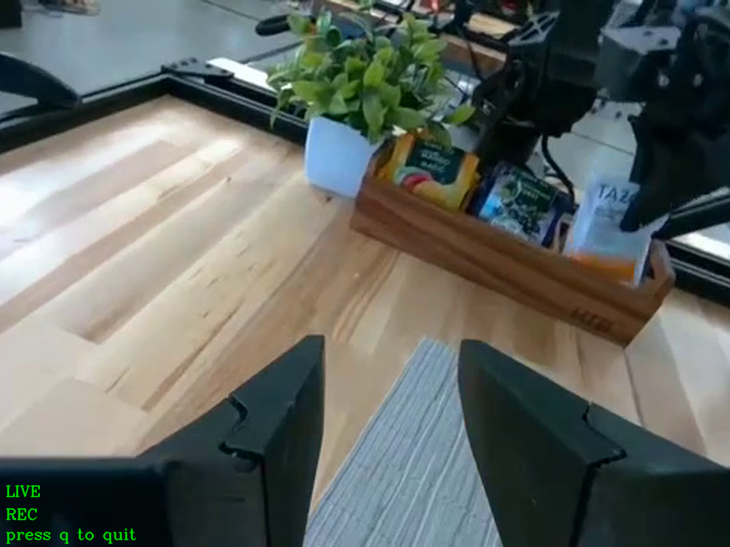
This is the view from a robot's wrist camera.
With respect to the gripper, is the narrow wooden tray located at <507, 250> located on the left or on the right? right
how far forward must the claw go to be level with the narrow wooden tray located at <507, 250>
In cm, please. 27.3 centimetres
